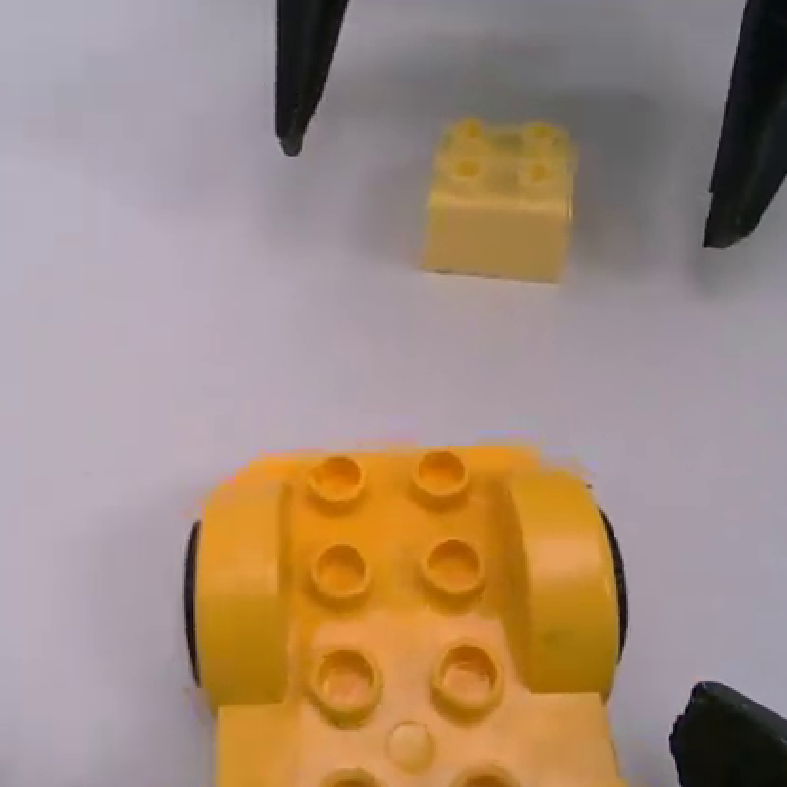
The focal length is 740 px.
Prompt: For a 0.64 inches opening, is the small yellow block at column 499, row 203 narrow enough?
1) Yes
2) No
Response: 2) No

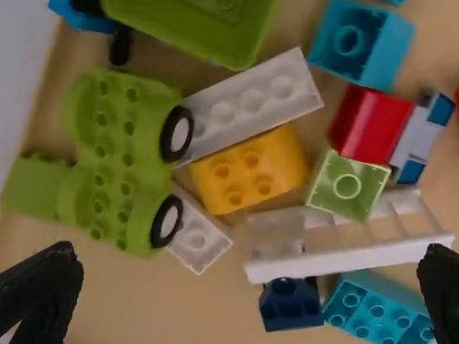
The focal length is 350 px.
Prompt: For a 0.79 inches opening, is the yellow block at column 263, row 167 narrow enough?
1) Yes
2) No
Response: 2) No

